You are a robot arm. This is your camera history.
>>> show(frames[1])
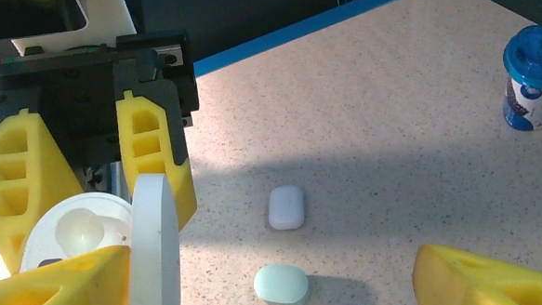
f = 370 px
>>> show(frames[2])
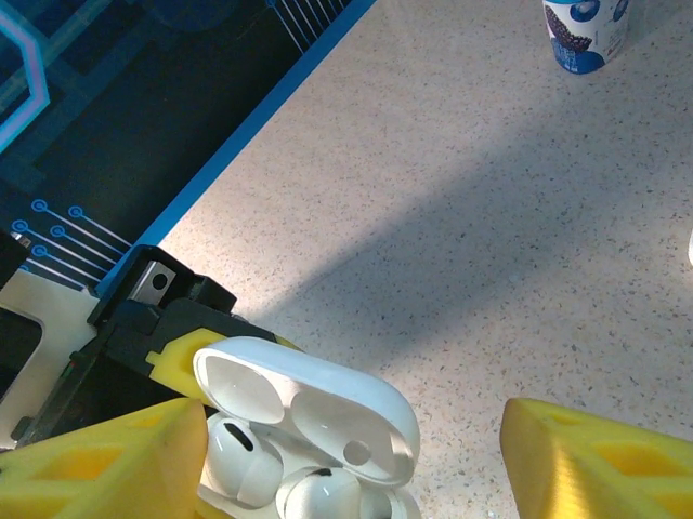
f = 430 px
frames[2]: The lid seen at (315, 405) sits 1.1 centimetres from the gripper's fingertips.
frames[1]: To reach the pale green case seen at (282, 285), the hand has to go right.
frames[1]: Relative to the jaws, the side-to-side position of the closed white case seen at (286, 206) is 1.9 centimetres right.
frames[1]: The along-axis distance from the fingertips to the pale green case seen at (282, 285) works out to 20.1 centimetres.
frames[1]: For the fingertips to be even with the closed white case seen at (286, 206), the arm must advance 29.6 centimetres.
